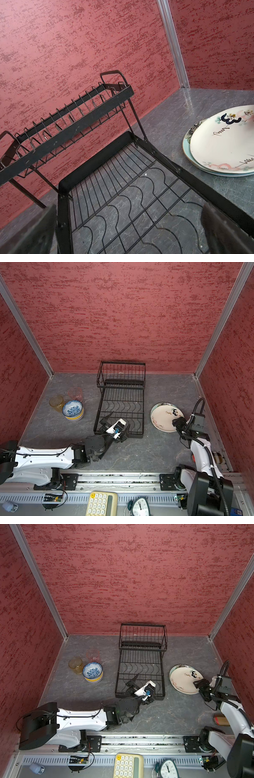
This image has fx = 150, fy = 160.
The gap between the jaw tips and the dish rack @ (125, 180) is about 33.2 cm.
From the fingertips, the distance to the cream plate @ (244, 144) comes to 36.5 cm.
